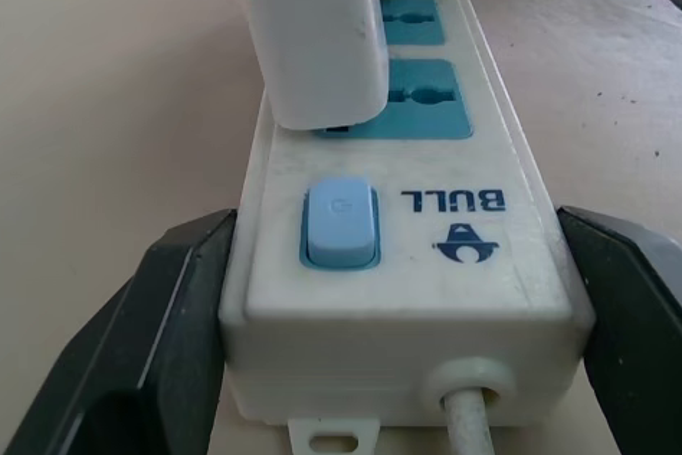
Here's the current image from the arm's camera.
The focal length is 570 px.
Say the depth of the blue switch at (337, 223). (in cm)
9 cm
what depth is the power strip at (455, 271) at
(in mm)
90 mm
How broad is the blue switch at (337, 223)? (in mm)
12 mm
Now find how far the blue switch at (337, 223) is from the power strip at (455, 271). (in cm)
2 cm
